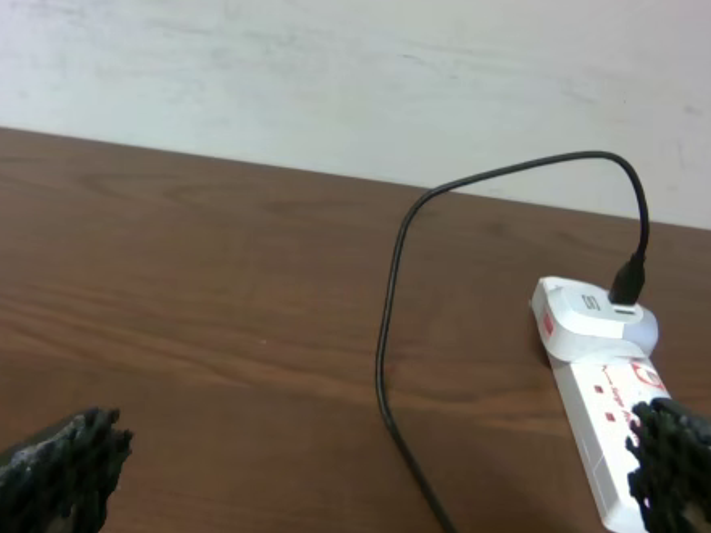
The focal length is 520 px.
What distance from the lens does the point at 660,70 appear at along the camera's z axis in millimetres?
524

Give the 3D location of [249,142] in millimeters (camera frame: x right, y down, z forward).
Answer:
(-123, -144, 607)

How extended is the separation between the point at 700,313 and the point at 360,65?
40.1cm

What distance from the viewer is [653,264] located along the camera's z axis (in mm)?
501

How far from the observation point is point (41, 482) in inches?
2.82

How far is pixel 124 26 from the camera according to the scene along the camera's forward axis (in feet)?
1.818

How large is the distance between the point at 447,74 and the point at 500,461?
1.323 ft

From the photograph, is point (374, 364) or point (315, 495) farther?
point (374, 364)

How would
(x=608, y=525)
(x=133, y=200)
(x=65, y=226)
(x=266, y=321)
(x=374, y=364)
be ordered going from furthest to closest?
(x=133, y=200), (x=65, y=226), (x=266, y=321), (x=374, y=364), (x=608, y=525)

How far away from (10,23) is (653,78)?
2.244ft

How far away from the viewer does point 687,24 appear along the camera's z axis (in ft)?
1.644

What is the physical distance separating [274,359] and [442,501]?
137mm

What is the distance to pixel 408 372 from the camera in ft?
1.134

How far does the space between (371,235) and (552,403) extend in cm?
22.9

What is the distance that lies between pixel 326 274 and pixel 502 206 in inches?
9.82

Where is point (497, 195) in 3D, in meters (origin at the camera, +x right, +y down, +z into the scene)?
(0.167, -0.083, 0.611)

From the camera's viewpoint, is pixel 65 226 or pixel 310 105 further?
pixel 310 105

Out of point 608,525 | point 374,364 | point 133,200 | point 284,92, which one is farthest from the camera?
point 284,92

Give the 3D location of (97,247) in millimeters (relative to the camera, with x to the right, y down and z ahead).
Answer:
(-215, -16, 438)

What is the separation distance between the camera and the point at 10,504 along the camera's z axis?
2.61 inches

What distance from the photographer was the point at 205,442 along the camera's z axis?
0.934ft

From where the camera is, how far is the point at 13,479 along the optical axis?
68 millimetres

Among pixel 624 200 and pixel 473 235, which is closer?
pixel 473 235
